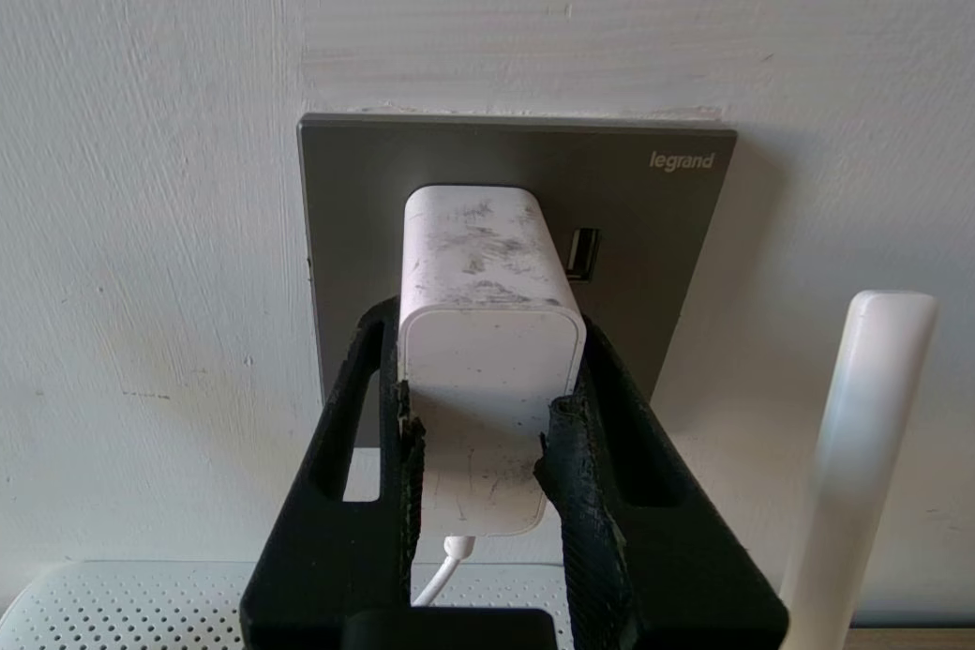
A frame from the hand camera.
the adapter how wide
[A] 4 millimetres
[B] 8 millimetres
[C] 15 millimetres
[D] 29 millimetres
[D] 29 millimetres
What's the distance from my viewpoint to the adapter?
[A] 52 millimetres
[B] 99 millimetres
[B] 99 millimetres
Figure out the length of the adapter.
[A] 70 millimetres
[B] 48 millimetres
[A] 70 millimetres
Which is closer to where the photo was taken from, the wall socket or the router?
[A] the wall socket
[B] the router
[A] the wall socket
